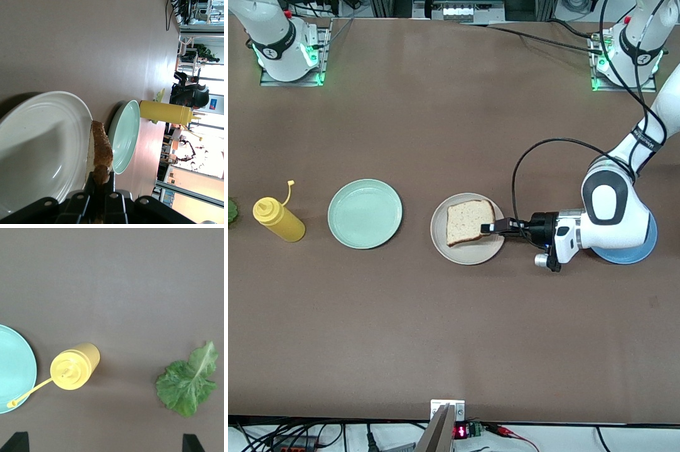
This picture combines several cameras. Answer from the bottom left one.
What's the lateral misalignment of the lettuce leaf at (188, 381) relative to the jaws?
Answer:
14.9 centimetres right.
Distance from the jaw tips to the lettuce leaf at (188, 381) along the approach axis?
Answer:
Approx. 39.1 centimetres.
